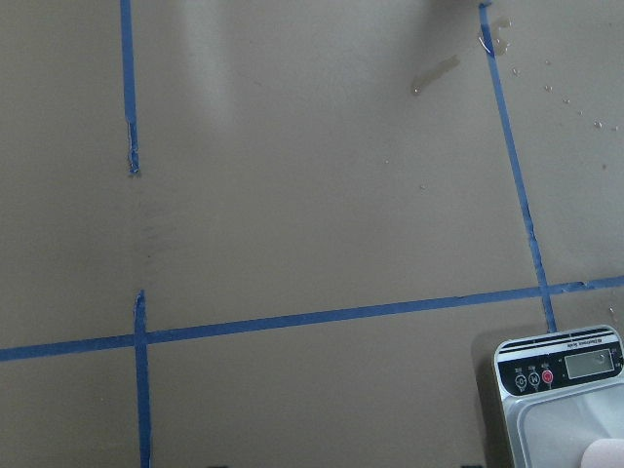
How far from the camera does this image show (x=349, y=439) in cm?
40.3

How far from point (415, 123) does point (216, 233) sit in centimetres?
24.2

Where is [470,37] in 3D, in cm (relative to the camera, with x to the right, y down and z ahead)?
(18.3, -23.2, 52.6)

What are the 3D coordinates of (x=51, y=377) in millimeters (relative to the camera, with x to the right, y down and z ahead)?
(-211, 114, 365)

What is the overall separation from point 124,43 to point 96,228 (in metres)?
0.18

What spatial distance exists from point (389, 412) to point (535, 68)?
1.403 ft

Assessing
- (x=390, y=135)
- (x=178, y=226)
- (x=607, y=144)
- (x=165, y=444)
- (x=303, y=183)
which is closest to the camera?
(x=165, y=444)

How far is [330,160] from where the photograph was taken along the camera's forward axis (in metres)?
0.46

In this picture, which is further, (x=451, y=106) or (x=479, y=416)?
(x=451, y=106)

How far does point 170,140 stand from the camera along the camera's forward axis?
0.43 m

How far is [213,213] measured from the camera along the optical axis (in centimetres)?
42.1

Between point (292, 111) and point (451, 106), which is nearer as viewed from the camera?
point (292, 111)

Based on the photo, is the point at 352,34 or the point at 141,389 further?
the point at 352,34

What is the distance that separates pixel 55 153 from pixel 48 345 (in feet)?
0.55

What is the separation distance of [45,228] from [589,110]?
1.963 feet

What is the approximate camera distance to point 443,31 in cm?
52.0

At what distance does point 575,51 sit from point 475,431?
1.524ft

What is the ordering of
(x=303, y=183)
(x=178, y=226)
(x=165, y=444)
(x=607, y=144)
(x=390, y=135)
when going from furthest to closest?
(x=607, y=144), (x=390, y=135), (x=303, y=183), (x=178, y=226), (x=165, y=444)

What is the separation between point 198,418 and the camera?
381 millimetres

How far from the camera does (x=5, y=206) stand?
0.39 metres

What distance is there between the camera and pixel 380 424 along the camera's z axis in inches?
16.19

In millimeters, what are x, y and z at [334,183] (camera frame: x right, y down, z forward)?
(22, -53, 453)

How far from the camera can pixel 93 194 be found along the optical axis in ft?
1.32
